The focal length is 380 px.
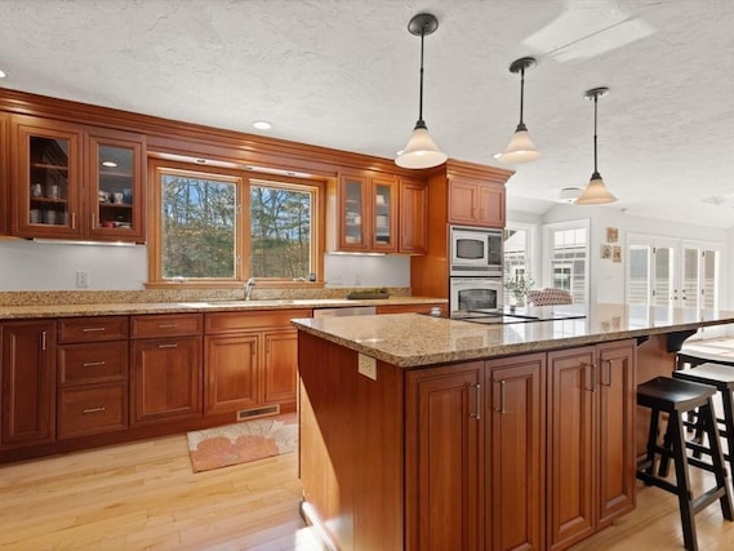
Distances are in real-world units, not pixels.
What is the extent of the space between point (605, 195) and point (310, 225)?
8.73 ft

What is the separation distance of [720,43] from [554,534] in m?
2.54

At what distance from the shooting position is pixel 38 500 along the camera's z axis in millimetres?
1948

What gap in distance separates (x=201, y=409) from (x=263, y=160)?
2174 millimetres

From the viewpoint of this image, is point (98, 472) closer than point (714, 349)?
Yes

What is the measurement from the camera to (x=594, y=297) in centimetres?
633

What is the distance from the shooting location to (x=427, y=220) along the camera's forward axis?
4.41 meters

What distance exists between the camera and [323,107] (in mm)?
2768

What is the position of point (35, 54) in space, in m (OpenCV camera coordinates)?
(-1.85, -1.23, 2.05)

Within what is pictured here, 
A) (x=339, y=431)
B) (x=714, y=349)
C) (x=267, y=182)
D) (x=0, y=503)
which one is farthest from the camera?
(x=714, y=349)

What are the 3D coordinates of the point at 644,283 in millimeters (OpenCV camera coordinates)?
(4956, 137, 7036)

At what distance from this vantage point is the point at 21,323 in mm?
2265

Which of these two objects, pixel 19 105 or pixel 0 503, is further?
pixel 19 105

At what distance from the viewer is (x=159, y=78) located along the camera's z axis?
2.32 m

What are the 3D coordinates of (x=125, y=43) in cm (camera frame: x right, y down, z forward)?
(-128, -123, 197)

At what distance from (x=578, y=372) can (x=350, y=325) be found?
3.23 feet

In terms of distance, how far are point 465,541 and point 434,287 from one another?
314cm

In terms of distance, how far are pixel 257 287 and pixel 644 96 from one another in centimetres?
340

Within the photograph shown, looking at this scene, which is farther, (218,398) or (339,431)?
(218,398)

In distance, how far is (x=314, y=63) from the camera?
2.18m

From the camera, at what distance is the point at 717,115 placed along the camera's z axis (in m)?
3.02

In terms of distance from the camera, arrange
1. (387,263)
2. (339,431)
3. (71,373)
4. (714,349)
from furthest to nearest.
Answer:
(714,349) > (387,263) > (71,373) > (339,431)

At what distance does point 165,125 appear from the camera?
297 centimetres
